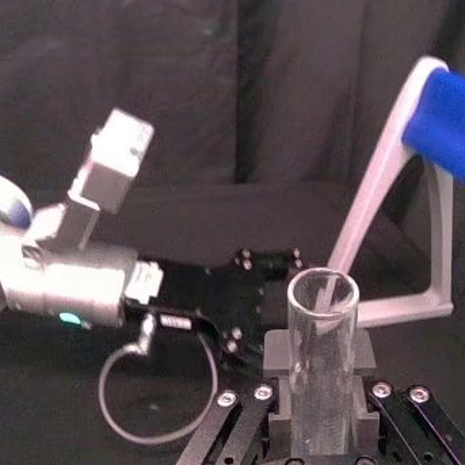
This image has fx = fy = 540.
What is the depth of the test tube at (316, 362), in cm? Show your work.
Actual span ≈ 1.6 cm
Edge pixels: (290, 362), (353, 362)
Apparent span = 353 - 290 = 63 px
Depth = focal length · actual span / apparent span = 540 · 1.6 / 63 = 13.7 cm
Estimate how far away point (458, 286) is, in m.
1.016
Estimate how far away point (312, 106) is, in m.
0.846
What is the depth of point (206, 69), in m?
0.775
